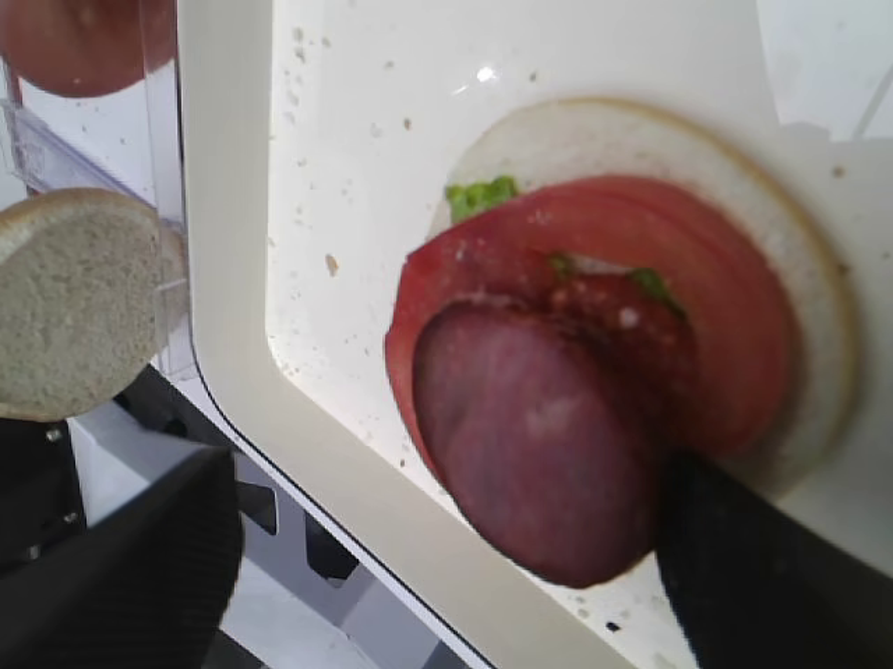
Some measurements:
Q: To center the meat patty on the gripper's axis, what sideways and vertical motion is required? Use cm.
A: Roughly 1.5 centimetres to the right and 1.0 centimetres up.
Q: What distance lies between the tomato slice and the tips of the gripper? Use cm.
A: It measures 6.0 centimetres.
Q: I want to know how far the meat patty is from the camera. Use cm.
A: I'd say 11.7 centimetres.
